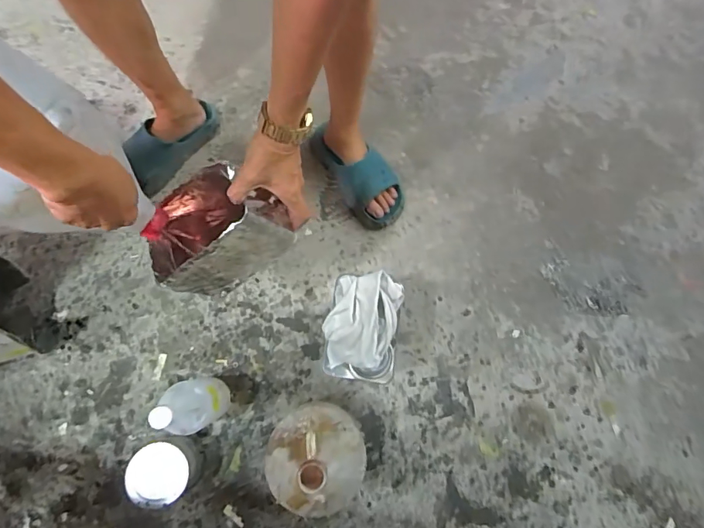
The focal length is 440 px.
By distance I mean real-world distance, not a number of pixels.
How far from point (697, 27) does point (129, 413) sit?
160.5 centimetres

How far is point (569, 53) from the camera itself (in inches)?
42.10

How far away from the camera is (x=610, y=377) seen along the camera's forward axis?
2.949 ft

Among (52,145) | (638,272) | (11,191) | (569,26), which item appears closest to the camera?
(52,145)

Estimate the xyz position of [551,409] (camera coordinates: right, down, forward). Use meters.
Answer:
(0.398, 0.288, 0.880)

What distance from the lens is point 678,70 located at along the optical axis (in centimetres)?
108.8

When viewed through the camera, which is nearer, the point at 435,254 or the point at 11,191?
the point at 11,191

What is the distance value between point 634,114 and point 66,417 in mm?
1376

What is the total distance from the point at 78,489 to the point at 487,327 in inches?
32.32

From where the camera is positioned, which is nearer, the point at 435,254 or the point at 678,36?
the point at 435,254

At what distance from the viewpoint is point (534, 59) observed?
3.513 ft

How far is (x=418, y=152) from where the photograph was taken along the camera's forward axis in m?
0.999

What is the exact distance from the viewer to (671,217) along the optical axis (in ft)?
3.300

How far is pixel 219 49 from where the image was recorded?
1042mm

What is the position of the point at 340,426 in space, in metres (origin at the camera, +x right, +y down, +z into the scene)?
(-0.019, 0.251, 0.685)

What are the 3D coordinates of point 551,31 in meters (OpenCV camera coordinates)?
(0.488, -0.570, 1.085)

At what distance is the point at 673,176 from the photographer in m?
1.038

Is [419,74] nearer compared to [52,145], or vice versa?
[52,145]

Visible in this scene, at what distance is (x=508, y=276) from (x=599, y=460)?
39.0 centimetres

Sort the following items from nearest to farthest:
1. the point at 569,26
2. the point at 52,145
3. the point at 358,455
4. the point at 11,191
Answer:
the point at 52,145 < the point at 11,191 < the point at 358,455 < the point at 569,26

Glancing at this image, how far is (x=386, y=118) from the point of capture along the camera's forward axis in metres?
1.061

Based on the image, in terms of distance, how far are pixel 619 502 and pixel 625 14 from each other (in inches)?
43.26

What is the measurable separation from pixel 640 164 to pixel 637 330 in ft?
1.307
